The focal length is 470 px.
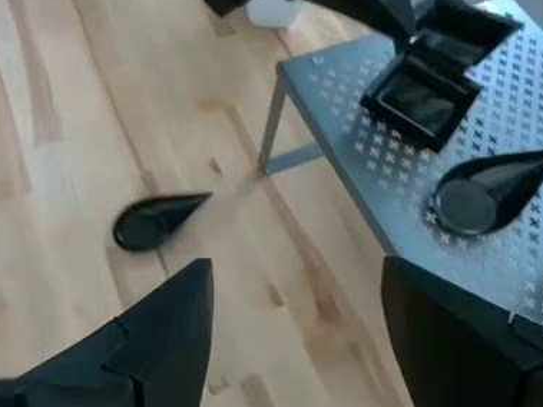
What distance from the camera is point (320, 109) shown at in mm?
329

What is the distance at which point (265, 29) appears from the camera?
0.572 meters

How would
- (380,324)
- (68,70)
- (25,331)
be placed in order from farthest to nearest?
(68,70)
(380,324)
(25,331)

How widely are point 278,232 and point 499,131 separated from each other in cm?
21.0

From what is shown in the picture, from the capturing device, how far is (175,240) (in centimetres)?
43.5

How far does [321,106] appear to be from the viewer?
330mm

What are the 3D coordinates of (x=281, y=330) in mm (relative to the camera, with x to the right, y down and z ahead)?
(9, 111, 410)

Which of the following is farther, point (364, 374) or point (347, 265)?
point (347, 265)

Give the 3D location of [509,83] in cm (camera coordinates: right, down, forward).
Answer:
(18.4, -9.2, 36.1)

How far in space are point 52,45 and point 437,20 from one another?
16.39 inches

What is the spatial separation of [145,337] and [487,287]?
0.264 metres

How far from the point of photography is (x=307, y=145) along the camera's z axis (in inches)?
19.69

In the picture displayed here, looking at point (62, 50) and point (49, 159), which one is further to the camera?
point (62, 50)

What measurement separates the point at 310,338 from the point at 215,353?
0.272 feet

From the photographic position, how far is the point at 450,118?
1.017 ft

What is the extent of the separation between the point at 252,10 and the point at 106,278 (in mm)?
345

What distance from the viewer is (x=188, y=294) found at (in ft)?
0.274

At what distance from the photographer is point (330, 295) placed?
42.9cm

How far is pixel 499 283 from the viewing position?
0.286 meters

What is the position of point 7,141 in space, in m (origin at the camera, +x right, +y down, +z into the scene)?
(-0.263, -0.062, 0.460)

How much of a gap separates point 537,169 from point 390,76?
0.113m

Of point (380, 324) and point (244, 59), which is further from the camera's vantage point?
point (244, 59)

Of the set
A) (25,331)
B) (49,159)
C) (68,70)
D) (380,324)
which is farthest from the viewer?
(68,70)
